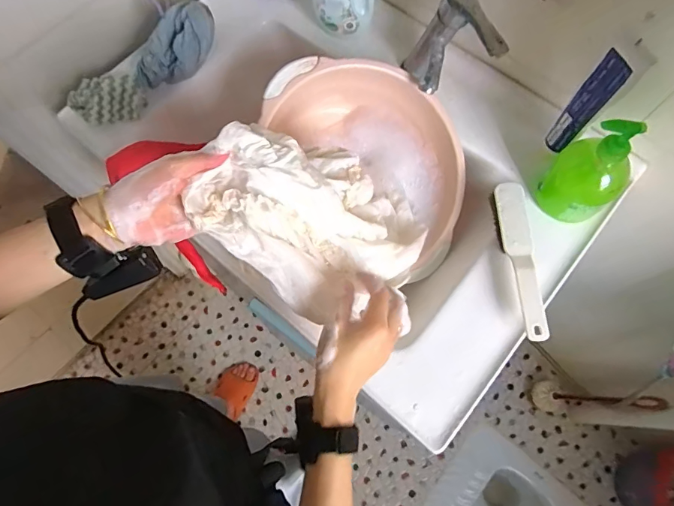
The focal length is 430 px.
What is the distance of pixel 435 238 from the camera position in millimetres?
635

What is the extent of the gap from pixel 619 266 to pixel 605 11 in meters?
0.457

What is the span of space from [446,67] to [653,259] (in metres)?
0.466

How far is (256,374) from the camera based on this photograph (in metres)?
1.282

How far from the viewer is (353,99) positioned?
670mm

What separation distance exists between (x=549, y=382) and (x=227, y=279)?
3.321 ft

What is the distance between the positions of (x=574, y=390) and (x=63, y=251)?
51.24 inches

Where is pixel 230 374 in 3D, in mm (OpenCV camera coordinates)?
(-311, 354, 1255)

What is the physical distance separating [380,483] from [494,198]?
94.3 cm

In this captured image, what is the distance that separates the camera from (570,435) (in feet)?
3.985

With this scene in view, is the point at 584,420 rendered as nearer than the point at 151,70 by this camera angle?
No

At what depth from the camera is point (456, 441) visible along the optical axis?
1.255 meters

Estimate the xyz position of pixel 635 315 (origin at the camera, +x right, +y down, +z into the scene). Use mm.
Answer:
(577, 121, 835)

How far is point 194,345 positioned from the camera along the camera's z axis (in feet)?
4.340

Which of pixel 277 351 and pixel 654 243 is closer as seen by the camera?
pixel 654 243

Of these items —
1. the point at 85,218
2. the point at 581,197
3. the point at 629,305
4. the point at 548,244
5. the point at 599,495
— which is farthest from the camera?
the point at 599,495

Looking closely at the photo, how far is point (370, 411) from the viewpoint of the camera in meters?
1.250

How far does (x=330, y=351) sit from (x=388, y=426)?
0.951 m

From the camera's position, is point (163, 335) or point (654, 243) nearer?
point (654, 243)

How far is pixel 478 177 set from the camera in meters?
0.637

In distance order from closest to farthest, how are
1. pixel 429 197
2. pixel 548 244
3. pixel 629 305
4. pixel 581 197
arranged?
pixel 581 197, pixel 548 244, pixel 429 197, pixel 629 305

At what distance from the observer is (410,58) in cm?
64.7

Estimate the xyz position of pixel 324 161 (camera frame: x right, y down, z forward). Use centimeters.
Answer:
(-1.5, -10.7, 50.8)
